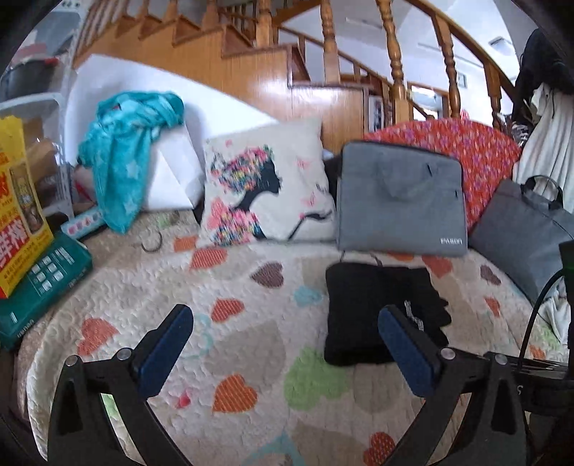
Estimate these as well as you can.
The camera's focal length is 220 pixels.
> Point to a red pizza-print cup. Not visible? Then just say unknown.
unknown
> From where this photo was taken, how far away is the heart-patterned quilt at (250, 344)? Reply in plain English. Not visible? Then just say unknown.
The depth of the heart-patterned quilt at (250, 344) is 11.8 inches.
